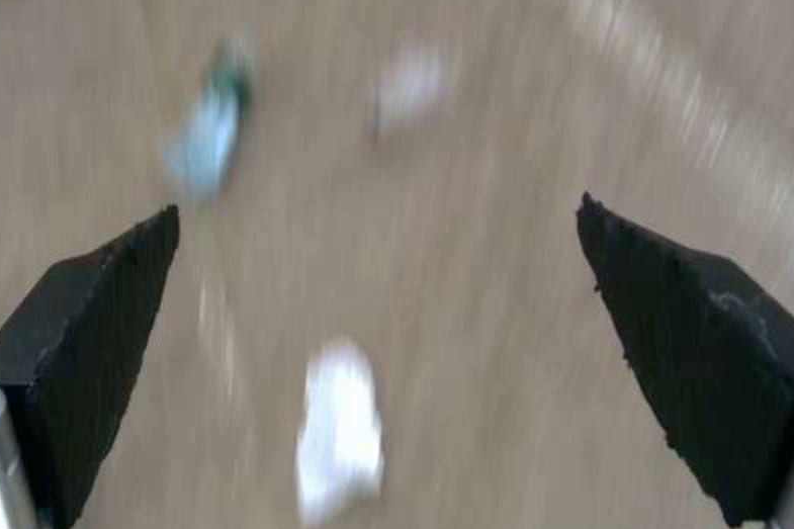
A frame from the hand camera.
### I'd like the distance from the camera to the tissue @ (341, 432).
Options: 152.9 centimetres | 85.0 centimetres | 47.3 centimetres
47.3 centimetres

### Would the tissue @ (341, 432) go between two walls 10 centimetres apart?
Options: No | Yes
Yes

